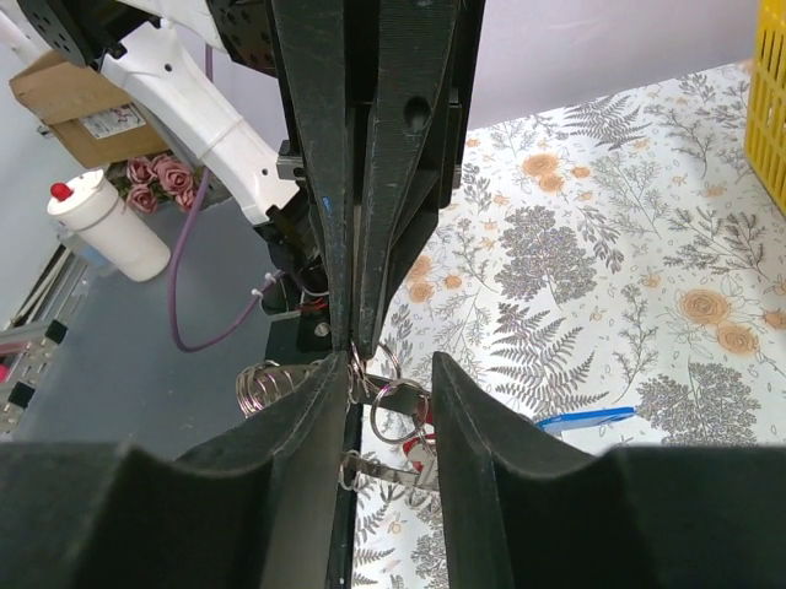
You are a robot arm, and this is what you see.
1. How far does the blue tag sit to either side of the jaws? Reply in plain English.
Looks like 14.5 cm to the right.
2. what is distance of the blue tag to the camera
Reply in plain English.
42.1 cm or so.
